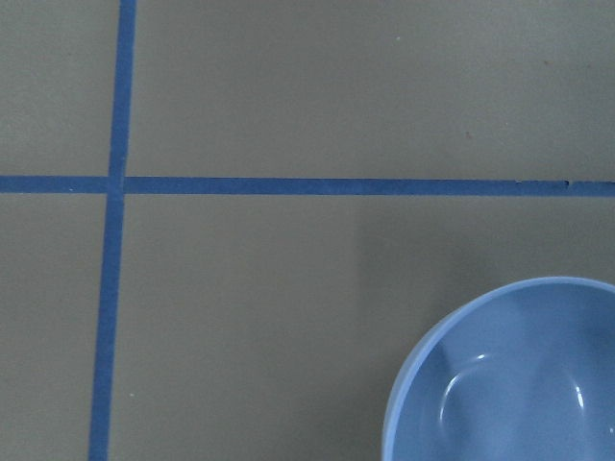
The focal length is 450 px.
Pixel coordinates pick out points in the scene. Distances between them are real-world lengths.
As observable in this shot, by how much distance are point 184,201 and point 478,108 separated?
0.182 meters

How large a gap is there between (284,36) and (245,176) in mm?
88

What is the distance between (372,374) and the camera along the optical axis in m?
0.247

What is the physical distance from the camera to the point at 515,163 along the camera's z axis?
0.265m

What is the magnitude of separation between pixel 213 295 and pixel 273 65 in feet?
0.454

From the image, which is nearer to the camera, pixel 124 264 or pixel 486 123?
pixel 124 264

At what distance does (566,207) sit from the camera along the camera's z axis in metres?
0.264

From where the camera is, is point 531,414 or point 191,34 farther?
point 191,34

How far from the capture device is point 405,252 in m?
0.256

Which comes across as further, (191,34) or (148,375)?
(191,34)

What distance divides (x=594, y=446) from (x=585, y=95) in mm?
202

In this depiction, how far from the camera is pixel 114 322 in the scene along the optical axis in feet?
0.793

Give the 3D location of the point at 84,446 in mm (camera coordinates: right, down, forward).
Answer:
(-117, 112, 233)

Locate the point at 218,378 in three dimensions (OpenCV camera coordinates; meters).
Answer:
(-0.048, 0.079, 0.241)

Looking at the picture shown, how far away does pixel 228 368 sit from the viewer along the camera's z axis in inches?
9.54

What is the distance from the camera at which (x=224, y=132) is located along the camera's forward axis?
25.8 centimetres

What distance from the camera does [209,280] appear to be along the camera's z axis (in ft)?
0.812

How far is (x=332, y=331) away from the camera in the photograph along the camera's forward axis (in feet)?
0.814

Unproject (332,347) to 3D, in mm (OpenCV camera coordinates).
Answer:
(14, 64, 247)

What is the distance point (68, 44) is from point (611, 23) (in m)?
0.333
